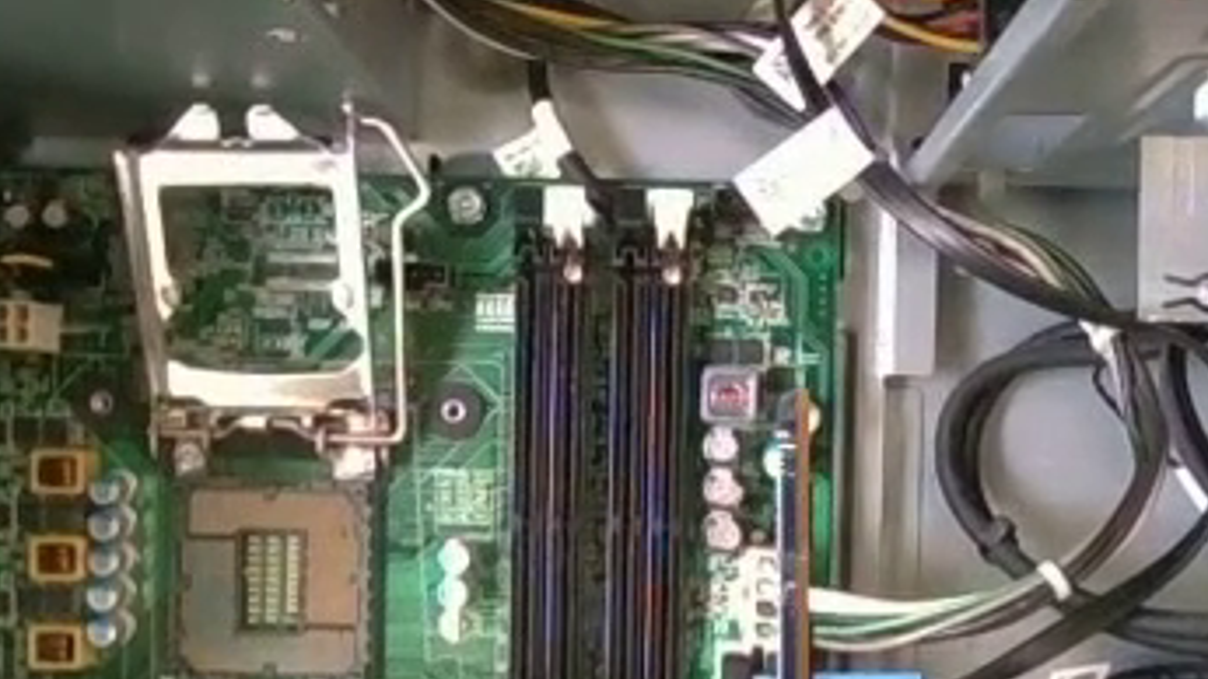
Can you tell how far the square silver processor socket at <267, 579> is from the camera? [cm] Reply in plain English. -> In this image, the depth of the square silver processor socket at <267, 579> is roughly 29cm.
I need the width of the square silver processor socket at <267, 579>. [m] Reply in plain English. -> The real width of the square silver processor socket at <267, 579> is roughly 0.04m.
